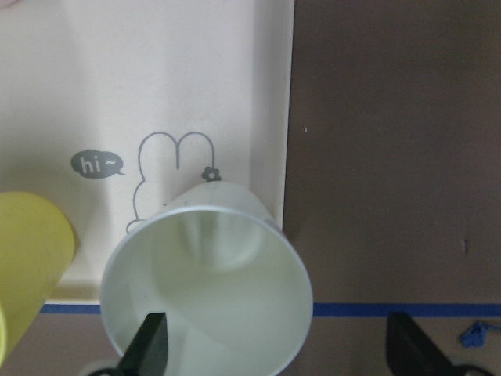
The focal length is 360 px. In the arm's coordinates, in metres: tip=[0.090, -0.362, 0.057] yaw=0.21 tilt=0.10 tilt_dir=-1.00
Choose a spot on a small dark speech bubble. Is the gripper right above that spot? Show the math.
Small dark speech bubble: at (91, 164)
Where the gripper would land: (280, 319)
Error right in the image ~ -0.098 m
Error up in the image ~ 0.063 m
Image right, in the arm's axes = (cos(yaw), sin(yaw)) = (cos(0.21), sin(0.21)) = (0.978, 0.208)
Image up, in the arm's axes = (-sin(yaw), cos(yaw)) = (-0.208, 0.978)
Move = error right * image right + error up * image up = -0.098 * (0.978, 0.208) + 0.063 * (-0.208, 0.978) = (-0.109, 0.041) m
Goal = tip + move = (0.090, -0.362) + (-0.109, 0.041) = (-0.019, -0.321) m
Distance to move = sqrt((-0.109)**2 + 0.041**2) = 0.116 m
Lined up (within 0.02 m)? 0.116 >= 0.02, so no
